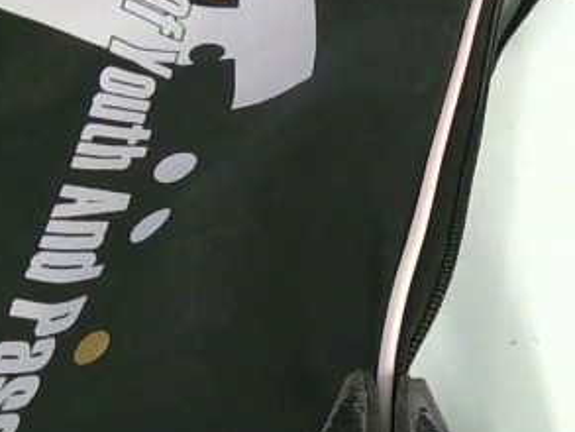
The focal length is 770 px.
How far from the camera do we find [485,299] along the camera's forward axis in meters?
0.37

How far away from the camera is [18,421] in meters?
0.20

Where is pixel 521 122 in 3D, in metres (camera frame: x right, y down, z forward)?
(0.126, -0.051, 0.402)

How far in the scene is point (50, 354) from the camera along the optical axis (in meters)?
0.21

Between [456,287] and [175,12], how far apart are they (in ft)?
0.59

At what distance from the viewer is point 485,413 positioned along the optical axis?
362 millimetres

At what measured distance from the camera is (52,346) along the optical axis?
211mm

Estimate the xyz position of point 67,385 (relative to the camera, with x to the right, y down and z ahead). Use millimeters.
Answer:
(-56, 44, 202)

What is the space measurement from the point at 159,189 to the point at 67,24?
2.33 inches

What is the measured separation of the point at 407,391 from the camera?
5.08 inches

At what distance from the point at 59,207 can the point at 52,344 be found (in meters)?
0.04

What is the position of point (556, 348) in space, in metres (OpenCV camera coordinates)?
(0.148, 0.072, 0.398)

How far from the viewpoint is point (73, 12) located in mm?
256

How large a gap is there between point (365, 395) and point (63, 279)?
123 mm

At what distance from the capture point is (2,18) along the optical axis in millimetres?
246

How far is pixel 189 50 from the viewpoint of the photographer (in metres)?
0.27
